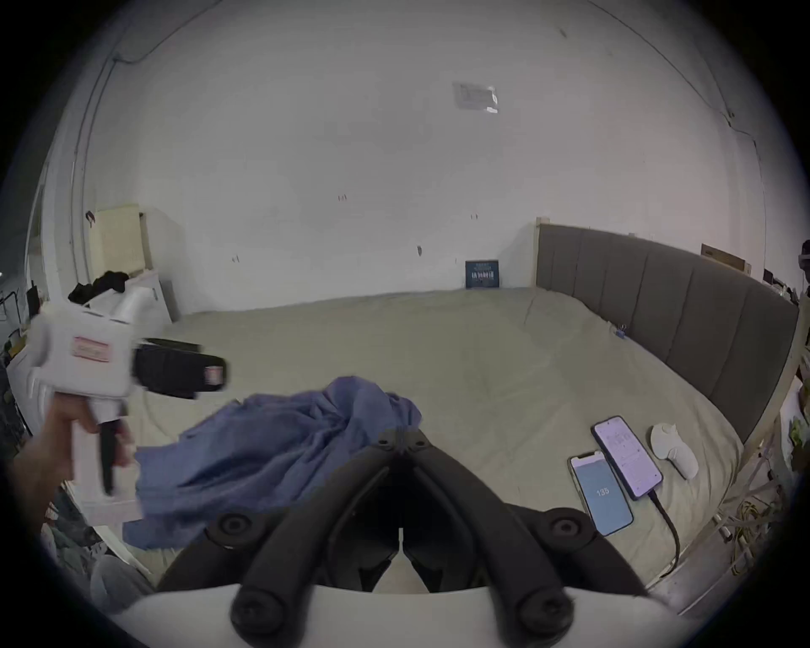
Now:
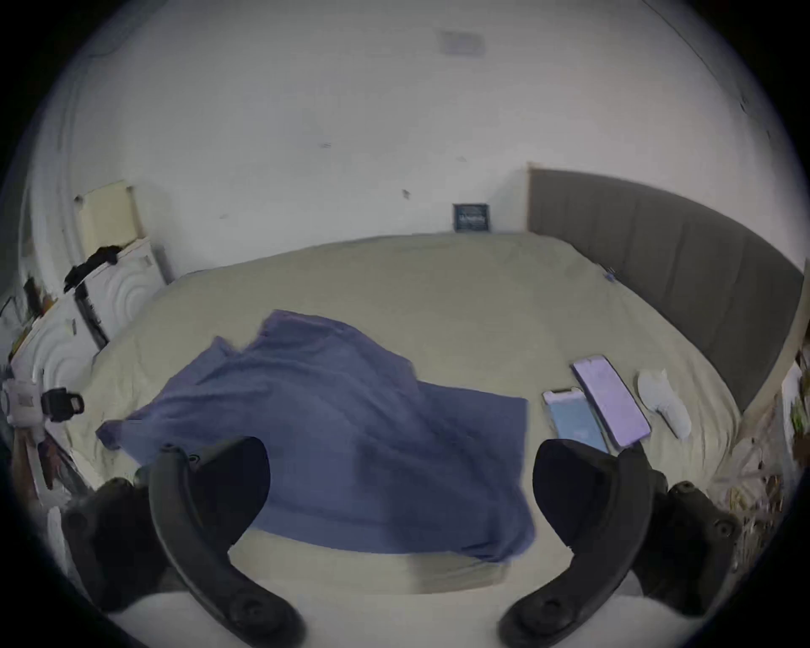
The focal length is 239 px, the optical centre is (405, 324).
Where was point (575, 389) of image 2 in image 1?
[597, 452]
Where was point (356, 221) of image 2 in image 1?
[369, 275]
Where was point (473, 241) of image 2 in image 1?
[486, 299]
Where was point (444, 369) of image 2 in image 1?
[477, 442]
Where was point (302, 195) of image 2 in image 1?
[317, 245]
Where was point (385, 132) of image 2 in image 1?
[401, 187]
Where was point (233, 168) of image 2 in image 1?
[249, 210]
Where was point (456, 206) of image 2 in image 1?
[468, 263]
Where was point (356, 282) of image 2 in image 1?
[377, 345]
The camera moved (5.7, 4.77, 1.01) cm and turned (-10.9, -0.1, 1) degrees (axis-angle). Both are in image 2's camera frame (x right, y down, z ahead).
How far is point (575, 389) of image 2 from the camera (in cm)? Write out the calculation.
Same point in image 1: (597, 452)
Lens distortion: too large to triangulate
Estimated depth ≈ 28.8 cm
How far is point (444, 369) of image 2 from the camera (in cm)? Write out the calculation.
Same point in image 1: (477, 442)
Lens distortion: too large to triangulate
Estimated depth ≈ 35.3 cm
